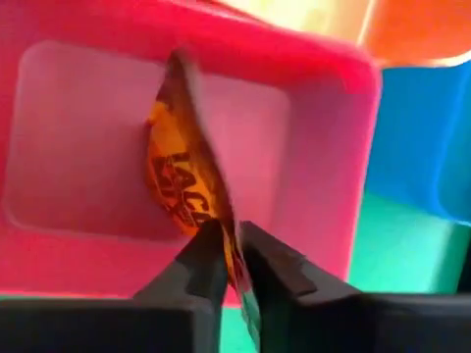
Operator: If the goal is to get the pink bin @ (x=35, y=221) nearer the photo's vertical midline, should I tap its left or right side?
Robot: left
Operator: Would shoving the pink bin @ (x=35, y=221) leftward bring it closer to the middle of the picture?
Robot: no
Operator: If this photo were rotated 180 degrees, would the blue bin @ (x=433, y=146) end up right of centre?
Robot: no
